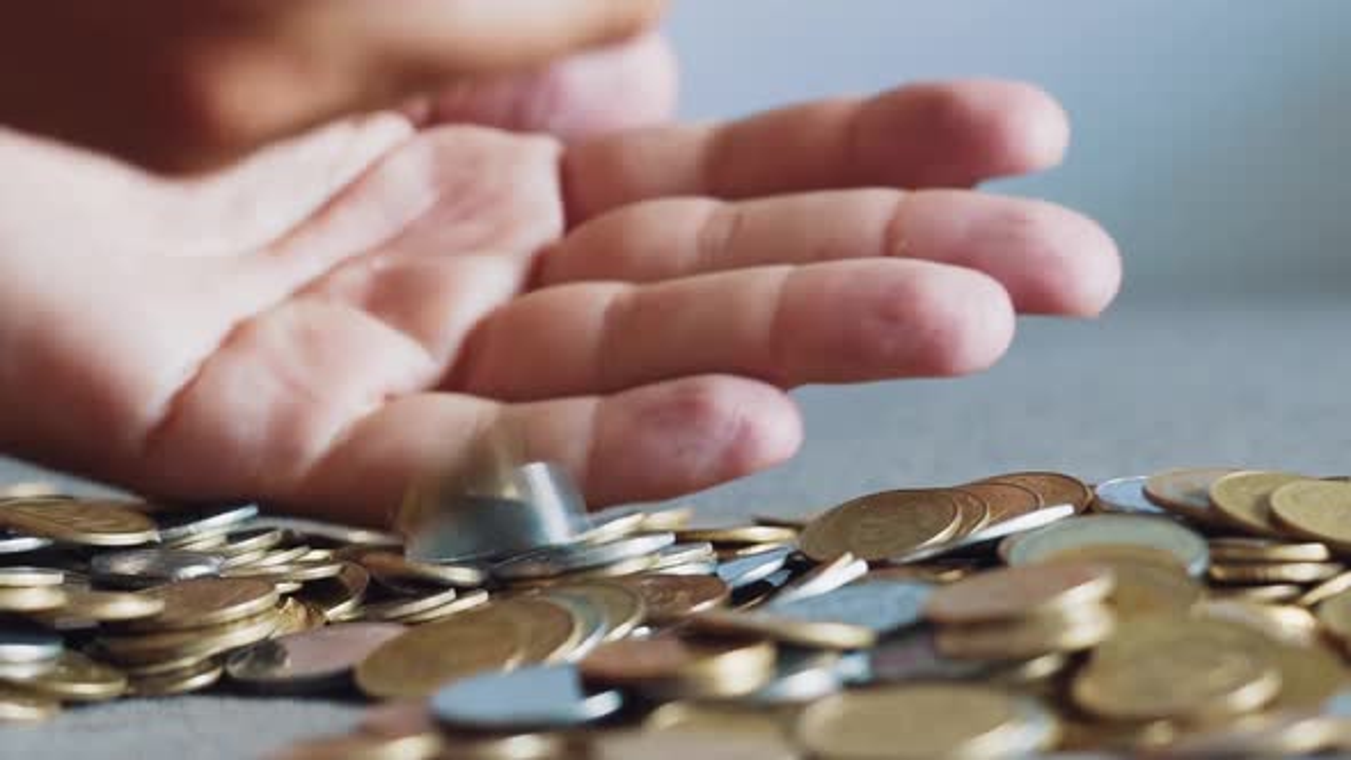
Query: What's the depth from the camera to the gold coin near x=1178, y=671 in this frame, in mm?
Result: 318mm
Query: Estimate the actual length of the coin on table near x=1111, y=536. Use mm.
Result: 26mm
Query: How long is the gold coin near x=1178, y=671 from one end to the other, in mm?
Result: 22mm
